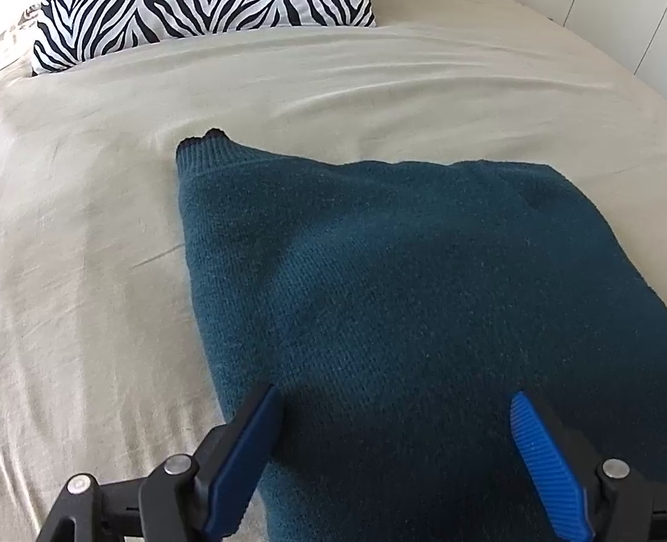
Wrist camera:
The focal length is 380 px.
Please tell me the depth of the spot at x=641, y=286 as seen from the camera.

approximately 16.7 cm

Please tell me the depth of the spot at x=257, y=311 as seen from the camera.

approximately 15.3 cm

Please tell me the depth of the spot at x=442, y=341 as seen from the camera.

approximately 13.9 cm

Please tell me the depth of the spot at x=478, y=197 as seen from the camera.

approximately 20.6 cm

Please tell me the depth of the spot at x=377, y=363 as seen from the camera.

approximately 13.3 cm

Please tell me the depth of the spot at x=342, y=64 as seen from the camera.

approximately 39.6 cm

